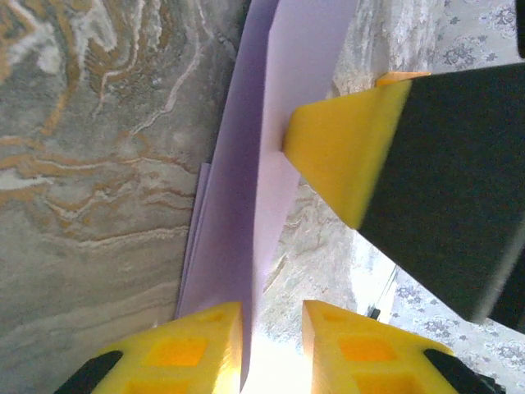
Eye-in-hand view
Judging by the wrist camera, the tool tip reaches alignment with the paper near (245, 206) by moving up.
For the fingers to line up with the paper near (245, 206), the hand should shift 0.9 cm left.
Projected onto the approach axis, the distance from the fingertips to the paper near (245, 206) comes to 3.0 cm.
